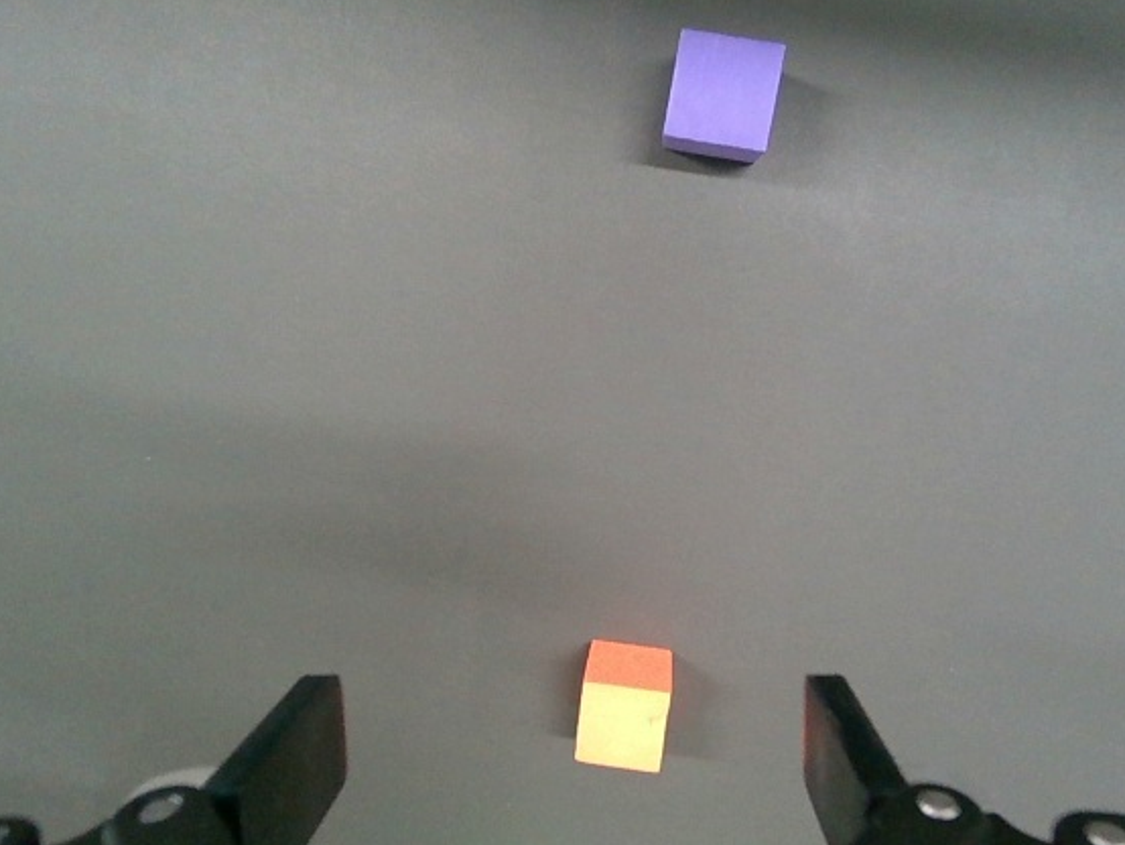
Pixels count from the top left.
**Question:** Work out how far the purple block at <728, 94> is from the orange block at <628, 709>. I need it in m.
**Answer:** My estimate is 0.403 m.

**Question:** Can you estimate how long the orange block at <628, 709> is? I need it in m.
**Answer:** Around 0.086 m long.

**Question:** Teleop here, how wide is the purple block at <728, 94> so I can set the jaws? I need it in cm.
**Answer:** I'd put it at 6.4 cm.

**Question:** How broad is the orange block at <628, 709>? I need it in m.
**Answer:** Somewhere near 0.061 m.

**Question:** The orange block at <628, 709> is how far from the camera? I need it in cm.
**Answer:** Close to 53.9 cm.

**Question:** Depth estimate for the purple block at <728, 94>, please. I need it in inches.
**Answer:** Estimated at 18.2 in.

